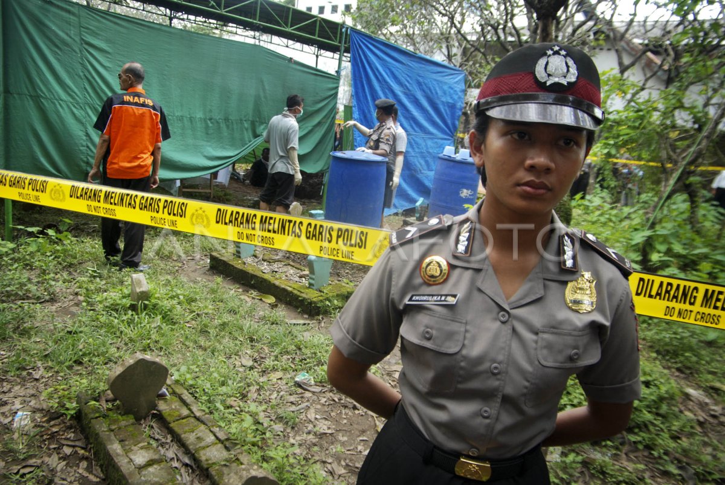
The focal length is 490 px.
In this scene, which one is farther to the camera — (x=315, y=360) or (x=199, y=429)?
(x=315, y=360)

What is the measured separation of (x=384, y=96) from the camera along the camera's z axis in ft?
25.9

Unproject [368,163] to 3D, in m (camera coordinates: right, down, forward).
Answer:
(0.08, -0.94, 5.87)

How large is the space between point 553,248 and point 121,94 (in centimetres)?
460

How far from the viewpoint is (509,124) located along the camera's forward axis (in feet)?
3.52

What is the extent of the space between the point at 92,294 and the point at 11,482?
7.11ft

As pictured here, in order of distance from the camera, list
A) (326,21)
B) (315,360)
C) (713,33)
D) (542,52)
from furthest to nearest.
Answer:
(326,21) → (713,33) → (315,360) → (542,52)

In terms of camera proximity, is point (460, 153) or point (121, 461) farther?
point (460, 153)

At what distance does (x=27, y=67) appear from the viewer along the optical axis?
219 inches

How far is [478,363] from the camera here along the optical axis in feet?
3.52

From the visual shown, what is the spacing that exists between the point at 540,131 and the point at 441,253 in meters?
0.35

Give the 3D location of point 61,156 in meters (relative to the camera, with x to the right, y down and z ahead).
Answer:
(-3.58, -1.03, 5.85)

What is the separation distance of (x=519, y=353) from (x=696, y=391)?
10.8 ft

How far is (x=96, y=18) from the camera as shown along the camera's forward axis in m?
5.93

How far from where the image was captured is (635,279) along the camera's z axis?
122 inches

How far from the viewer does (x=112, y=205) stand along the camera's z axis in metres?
4.32

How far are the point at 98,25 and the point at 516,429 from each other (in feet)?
22.1

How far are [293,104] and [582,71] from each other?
5589 millimetres

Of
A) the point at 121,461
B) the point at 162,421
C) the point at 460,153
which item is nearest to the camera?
the point at 121,461

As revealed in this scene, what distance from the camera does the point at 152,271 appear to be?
4.86 m

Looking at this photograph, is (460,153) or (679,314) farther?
(460,153)

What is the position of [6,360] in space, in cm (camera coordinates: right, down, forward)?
(-227, 76, 313)

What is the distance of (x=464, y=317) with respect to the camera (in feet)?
3.64
